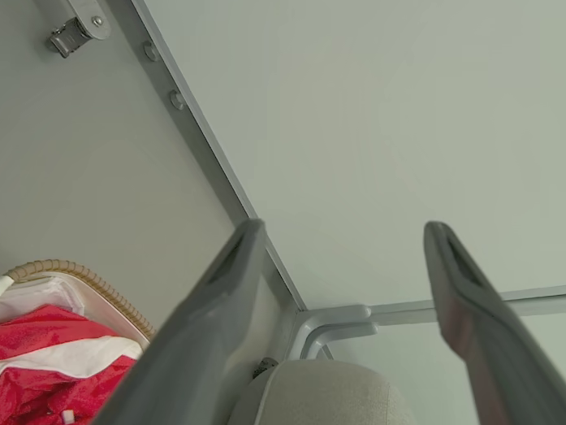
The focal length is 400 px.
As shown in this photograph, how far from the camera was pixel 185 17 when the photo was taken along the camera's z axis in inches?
24.94

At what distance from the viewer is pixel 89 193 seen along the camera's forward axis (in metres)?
0.596

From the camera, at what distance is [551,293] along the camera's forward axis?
761 mm

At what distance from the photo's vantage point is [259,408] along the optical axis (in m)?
0.678

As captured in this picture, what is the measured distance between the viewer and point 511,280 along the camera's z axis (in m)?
0.765

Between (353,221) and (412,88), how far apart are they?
0.937 feet

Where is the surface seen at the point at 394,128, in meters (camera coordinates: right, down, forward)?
(0.186, -0.140, 0.643)

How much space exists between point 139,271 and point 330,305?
47.1cm

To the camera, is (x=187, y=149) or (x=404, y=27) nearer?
(x=404, y=27)

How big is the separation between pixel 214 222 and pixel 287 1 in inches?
17.48

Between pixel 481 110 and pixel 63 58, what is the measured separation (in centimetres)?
62.0

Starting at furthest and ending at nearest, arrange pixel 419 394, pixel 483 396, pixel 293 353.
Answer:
pixel 419 394
pixel 293 353
pixel 483 396

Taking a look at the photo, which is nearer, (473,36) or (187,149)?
(473,36)

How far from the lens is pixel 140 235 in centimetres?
66.3

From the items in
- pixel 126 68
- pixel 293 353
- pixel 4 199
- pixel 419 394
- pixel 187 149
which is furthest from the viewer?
pixel 419 394

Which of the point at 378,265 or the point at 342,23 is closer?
the point at 342,23

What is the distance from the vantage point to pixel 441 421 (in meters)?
1.135

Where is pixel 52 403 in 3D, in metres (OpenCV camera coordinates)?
(-0.215, 0.179, 0.392)

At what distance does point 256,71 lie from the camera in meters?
0.653

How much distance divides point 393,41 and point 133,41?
17.74 inches

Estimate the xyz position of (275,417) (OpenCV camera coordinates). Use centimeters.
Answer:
(-1.1, 33.4, 65.1)

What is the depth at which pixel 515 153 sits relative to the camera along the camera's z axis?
60.6 cm

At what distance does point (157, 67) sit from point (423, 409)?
44.23 inches
